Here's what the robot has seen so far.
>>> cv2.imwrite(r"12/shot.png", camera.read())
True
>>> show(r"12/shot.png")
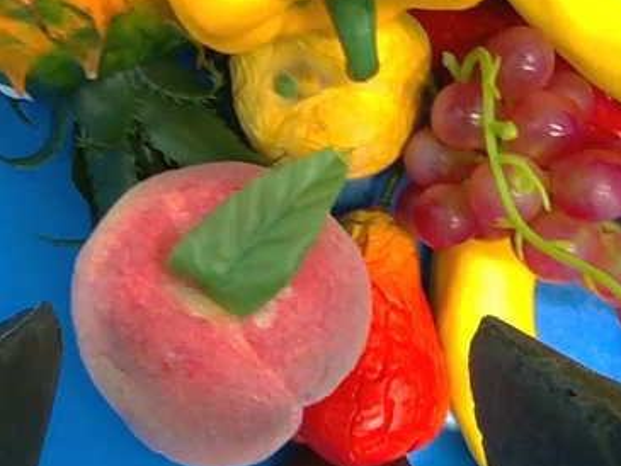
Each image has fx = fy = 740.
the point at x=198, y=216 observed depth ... 159 mm
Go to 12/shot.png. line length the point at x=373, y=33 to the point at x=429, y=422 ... 120 mm
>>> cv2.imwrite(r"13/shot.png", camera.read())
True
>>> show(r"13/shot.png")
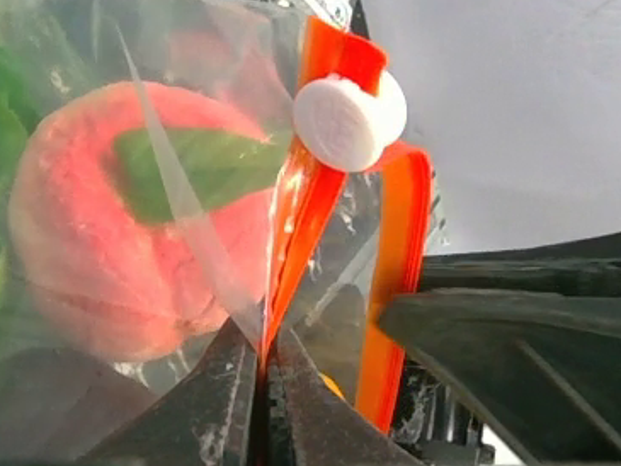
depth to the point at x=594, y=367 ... 192 mm
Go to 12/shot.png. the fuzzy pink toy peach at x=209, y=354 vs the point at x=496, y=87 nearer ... the fuzzy pink toy peach at x=209, y=354
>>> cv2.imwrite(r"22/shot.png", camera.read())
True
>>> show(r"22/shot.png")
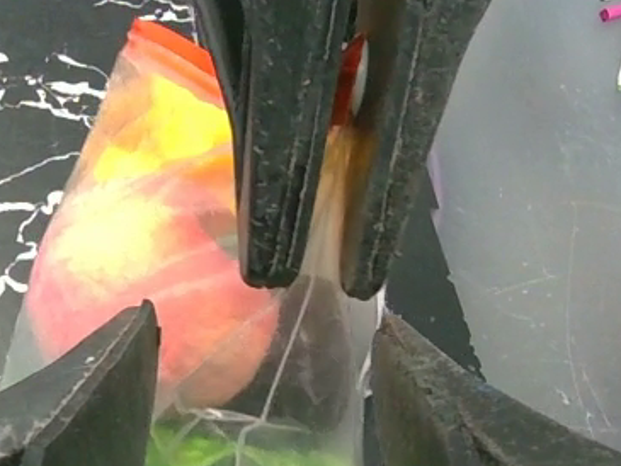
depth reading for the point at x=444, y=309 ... 464 mm
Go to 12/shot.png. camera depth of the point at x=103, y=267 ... 158 mm
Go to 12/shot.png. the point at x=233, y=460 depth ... 163 mm
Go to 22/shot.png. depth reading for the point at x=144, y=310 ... 144 mm
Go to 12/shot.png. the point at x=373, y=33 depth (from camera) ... 157 mm
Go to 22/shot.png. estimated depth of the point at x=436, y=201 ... 508 mm
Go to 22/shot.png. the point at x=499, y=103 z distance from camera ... 580 mm
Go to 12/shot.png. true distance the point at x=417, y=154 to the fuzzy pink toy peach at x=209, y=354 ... 89 mm
